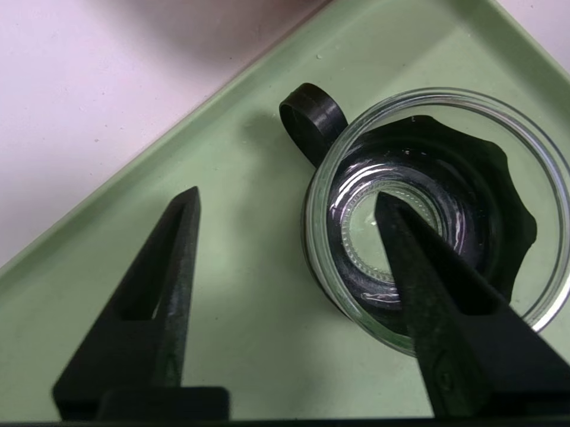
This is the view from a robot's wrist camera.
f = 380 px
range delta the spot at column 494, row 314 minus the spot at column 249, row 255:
-6.8 cm
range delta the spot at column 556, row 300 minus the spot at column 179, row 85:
-5.6 cm
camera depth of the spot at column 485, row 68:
17.2 cm
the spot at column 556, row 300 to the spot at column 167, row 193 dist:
13.5 cm
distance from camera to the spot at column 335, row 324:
15.2 cm
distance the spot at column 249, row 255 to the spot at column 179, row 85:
8.0 cm
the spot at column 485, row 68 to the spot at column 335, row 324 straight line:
12.7 cm
